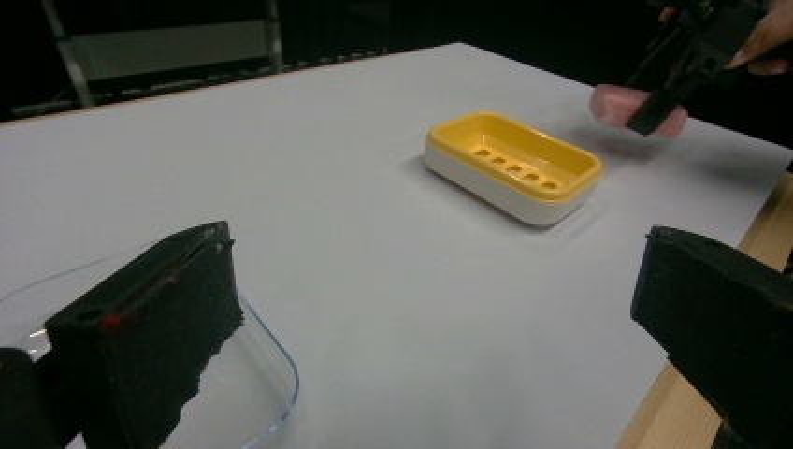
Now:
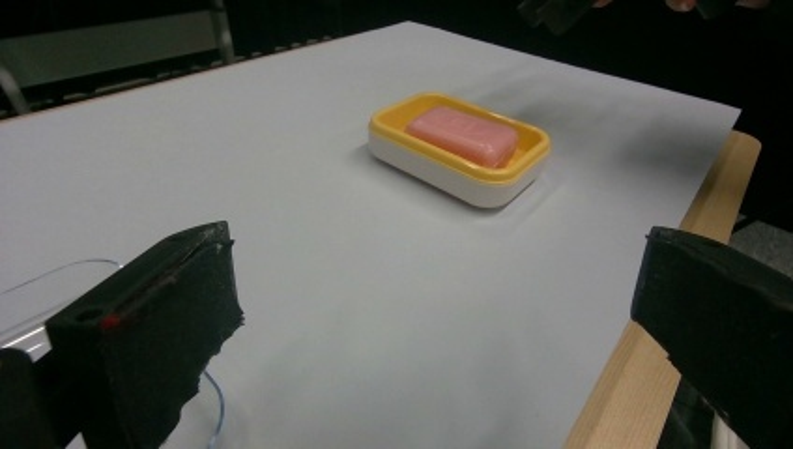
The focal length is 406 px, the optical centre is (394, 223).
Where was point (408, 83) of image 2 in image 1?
[459, 101]
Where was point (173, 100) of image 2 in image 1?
[239, 100]
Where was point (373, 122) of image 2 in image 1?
[430, 135]
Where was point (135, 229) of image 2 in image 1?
[207, 215]
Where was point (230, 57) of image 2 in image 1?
[279, 65]
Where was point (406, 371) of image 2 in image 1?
[458, 370]
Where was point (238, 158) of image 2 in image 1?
[299, 158]
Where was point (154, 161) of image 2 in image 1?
[223, 155]
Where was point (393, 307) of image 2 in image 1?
[445, 310]
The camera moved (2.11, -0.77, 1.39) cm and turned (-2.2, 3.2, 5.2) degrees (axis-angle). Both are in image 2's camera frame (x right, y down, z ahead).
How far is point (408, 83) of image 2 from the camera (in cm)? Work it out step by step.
Match in image 1: (459, 101)
Lens distortion: small
Corrected for the turn = (459, 101) rotated by (2.2, -3.2, -5.2) degrees = (425, 80)
Parallax in x = 425 - 408 = 17 px
Pixels from centre = 425 - 394 = 31 px
Depth = (focal length * move right - pixels from centre * move ahead) / parallax = (406 * 2.11 - 31 * 1.39) / 17 = (856.66 - 43.09) / 17 = 813.57 / 17 = 47.9 cm
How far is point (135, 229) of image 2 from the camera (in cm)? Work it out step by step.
Match in image 1: (207, 215)
Lens distortion: small
Corrected for the turn = (207, 215) rotated by (2.2, -3.2, -5.2) degrees = (178, 217)
Parallax in x = 178 - 135 = 43 px
Pixels from centre = 178 - 394 = -216 px
Depth = (focal length * move right - pixels from centre * move ahead) / parallax = (406 * 2.11 - (-216) * 1.39) / 43 = (856.66 - (-300.24)) / 43 = 1156.9 / 43 = 26.9 cm
